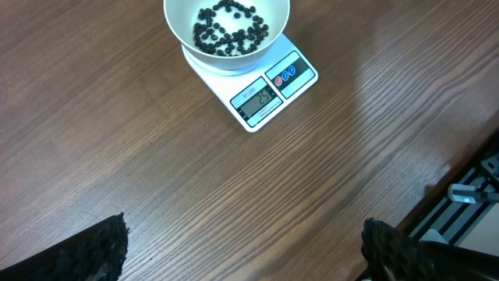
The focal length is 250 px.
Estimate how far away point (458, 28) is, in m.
0.462
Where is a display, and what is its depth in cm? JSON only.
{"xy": [262, 97], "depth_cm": 39.5}
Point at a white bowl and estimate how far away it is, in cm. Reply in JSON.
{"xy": [182, 27], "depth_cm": 36.2}
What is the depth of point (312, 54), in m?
0.437
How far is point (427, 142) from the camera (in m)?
0.415
